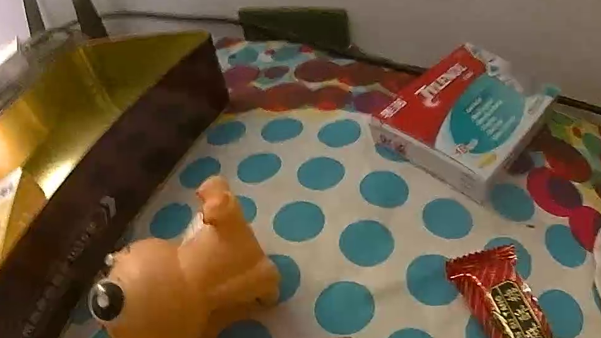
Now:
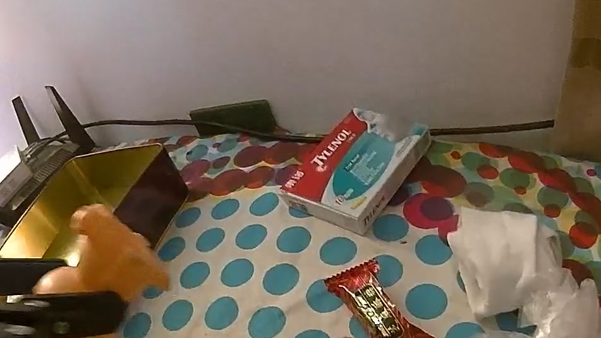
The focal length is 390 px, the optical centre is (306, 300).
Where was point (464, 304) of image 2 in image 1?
[600, 328]
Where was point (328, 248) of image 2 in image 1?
[433, 212]
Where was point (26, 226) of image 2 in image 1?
[8, 123]
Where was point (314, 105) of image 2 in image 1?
[407, 29]
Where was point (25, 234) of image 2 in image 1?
[6, 133]
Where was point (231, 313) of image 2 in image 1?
[289, 282]
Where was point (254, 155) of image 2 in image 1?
[322, 71]
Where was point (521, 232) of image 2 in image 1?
out of view
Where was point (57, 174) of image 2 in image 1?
[56, 63]
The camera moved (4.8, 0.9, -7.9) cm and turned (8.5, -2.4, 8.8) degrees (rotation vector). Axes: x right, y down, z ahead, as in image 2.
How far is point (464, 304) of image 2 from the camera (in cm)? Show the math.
Same point in image 1: (600, 328)
Lens distortion: too large to triangulate
Depth by eye ≈ 20.7 cm
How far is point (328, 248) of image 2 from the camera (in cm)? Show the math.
Same point in image 1: (433, 212)
Lens distortion: too large to triangulate
Depth by eye ≈ 25.4 cm
